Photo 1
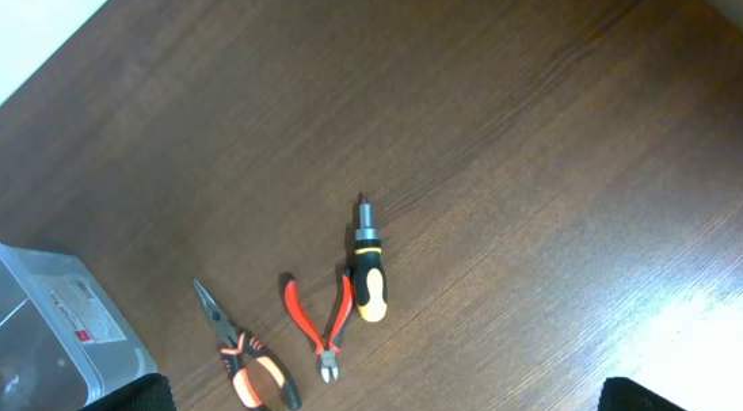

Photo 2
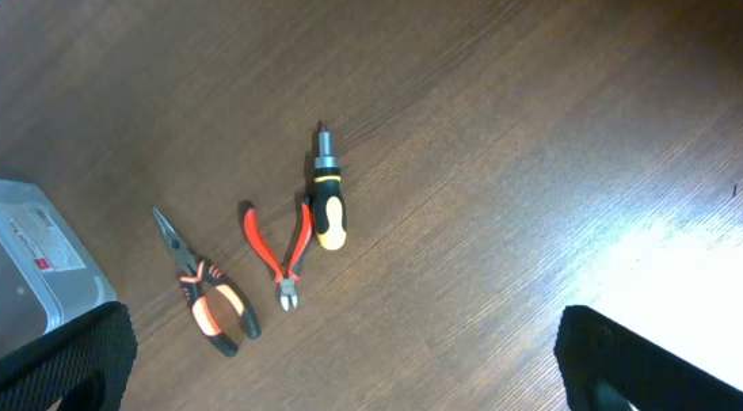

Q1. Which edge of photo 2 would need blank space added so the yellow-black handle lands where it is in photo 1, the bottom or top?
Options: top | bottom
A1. top

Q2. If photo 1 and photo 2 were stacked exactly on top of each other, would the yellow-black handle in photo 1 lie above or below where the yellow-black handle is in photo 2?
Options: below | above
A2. below

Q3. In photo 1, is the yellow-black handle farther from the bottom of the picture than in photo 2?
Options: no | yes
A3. no

